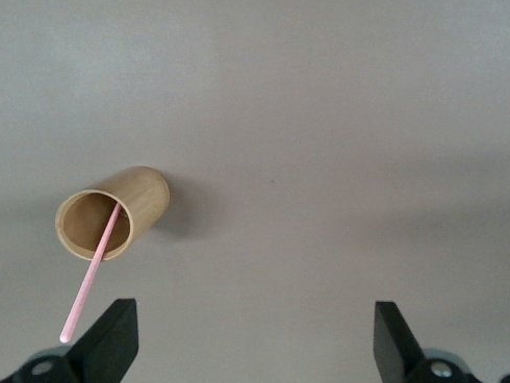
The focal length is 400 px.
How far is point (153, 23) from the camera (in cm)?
49.8
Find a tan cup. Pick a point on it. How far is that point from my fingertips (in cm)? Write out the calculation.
Where the fingertips would meet: pixel (260, 310), depth: about 16.4 cm
Tan cup: pixel (139, 187), depth: about 47.2 cm
Ahead = object depth - fingertip depth = 47.2 - 16.4 = 30.8 cm
Right of the fingertips: about -16.1 cm
Down from the fingertips: about -3.2 cm
Distance = sqrt(ahead^2 + right^2 + down^2) = sqrt(30.8^2 + (-16.1)^2 + (-3.2)^2) = 34.9 cm
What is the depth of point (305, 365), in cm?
58.4
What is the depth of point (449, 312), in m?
0.563
